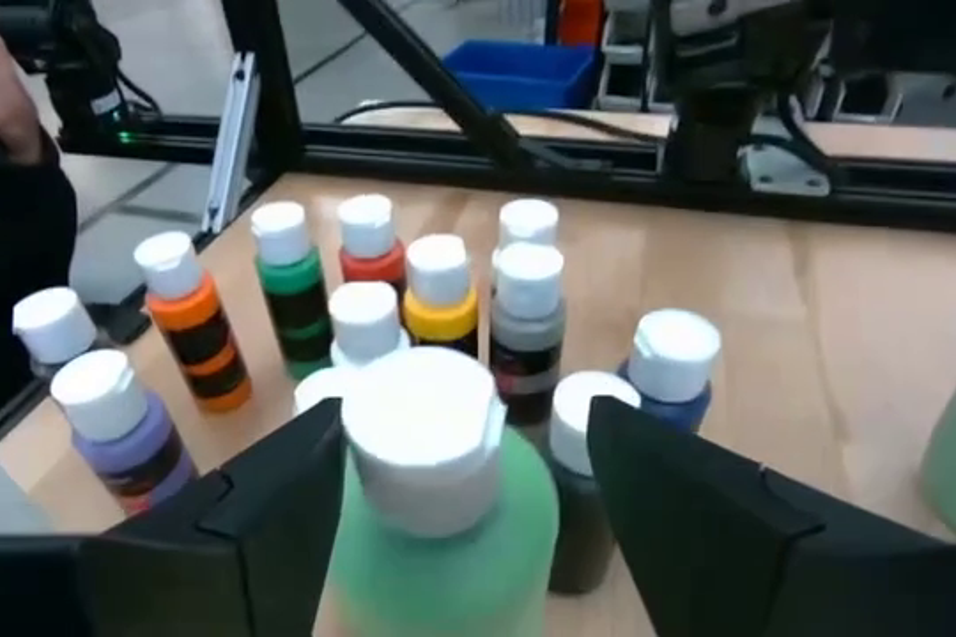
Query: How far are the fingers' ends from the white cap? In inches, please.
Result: 0.7
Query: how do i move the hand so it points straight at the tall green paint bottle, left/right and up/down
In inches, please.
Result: left by 0.2 and down by 0.5
